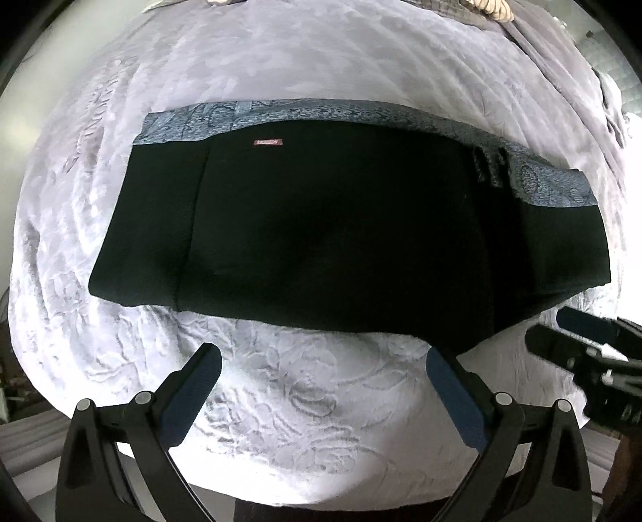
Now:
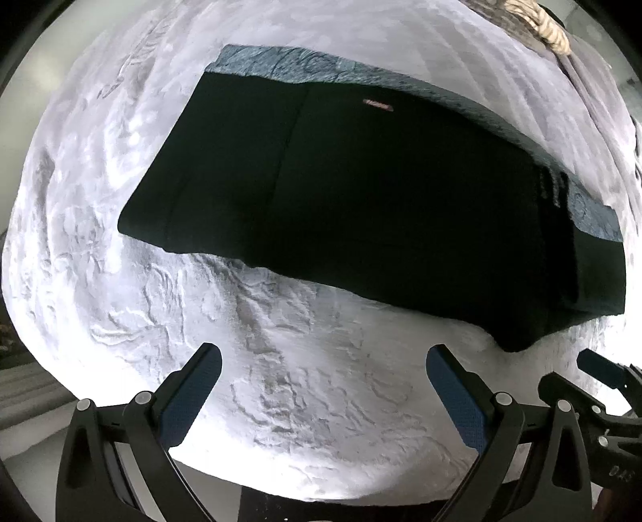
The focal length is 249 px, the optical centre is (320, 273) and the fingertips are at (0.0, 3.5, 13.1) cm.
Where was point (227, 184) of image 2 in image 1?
[154, 247]
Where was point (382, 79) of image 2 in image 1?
[272, 114]
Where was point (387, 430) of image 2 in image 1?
[315, 441]
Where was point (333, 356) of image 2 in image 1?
[254, 377]
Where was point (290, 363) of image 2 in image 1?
[223, 385]
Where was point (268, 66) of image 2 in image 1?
[178, 129]
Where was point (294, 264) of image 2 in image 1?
[215, 304]
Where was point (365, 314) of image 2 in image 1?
[279, 338]
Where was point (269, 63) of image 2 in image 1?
[179, 126]
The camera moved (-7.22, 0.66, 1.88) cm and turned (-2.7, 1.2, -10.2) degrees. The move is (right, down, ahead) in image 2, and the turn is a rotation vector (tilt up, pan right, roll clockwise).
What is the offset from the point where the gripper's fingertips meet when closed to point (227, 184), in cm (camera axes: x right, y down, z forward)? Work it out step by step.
Match in image 1: (154, 247)
Lens distortion: too large to triangulate
Depth ≈ 16.3 cm
Right of the camera ≈ -6.8 cm
Down from the camera ≈ -6.4 cm
From the fingertips = (right, down, depth) - fingertips = (-6.8, -6.4, 16.3) - (0.0, 3.5, 13.1) = (-6.8, -9.9, 3.2) cm
Would closing now pinch that exact spot? no
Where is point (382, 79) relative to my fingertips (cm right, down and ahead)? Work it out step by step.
Match in image 1: (272, 114)
Lens distortion: too large to triangulate
Depth ≈ 17.0 cm
Right of the camera ≈ 5.6 cm
Down from the camera ≈ -17.7 cm
From the fingertips = (right, down, depth) - fingertips = (5.6, -17.7, 17.0) - (0.0, 3.5, 13.1) = (5.6, -21.2, 3.9) cm
Would closing now pinch that exact spot? no
